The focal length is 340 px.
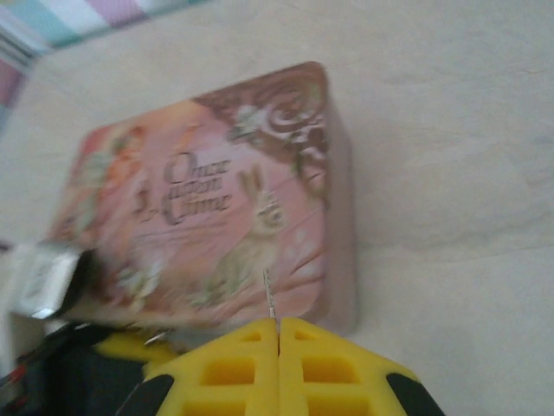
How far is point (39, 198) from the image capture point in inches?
19.12

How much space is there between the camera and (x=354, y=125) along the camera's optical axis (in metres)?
0.304

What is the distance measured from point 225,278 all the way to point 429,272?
0.144 metres

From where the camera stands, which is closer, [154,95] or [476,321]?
[476,321]

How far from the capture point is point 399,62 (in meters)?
0.306

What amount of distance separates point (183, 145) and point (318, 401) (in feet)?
0.760

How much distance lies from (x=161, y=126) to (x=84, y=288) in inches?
5.42

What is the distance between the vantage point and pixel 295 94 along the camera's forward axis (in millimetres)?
232

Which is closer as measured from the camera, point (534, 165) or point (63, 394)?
point (63, 394)

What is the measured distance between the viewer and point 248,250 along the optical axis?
19.4cm

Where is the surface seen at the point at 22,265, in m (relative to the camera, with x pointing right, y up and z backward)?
(-0.148, -0.033, -0.199)

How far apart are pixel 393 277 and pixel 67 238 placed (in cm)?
26.0

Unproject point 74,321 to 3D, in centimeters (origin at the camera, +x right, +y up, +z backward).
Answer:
(-13.8, -7.8, -23.6)

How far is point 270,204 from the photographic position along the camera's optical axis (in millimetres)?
201

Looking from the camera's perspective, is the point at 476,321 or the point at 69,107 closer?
the point at 476,321

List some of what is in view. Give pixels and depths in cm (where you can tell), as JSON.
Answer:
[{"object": "pink tin", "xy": [217, 191], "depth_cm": 22.8}, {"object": "key", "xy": [270, 298]}]

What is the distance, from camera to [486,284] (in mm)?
221

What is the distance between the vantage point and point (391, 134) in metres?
0.286
